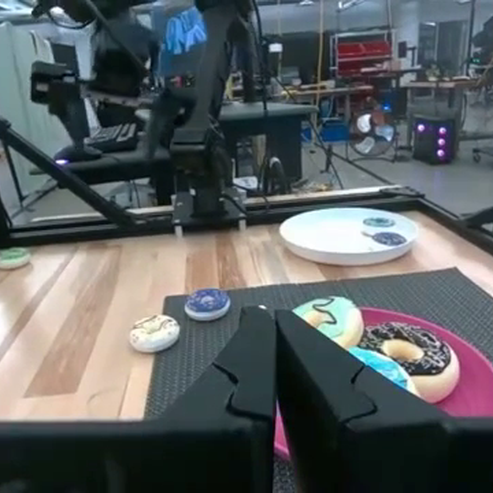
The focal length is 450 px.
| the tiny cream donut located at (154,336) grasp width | 2 inches |
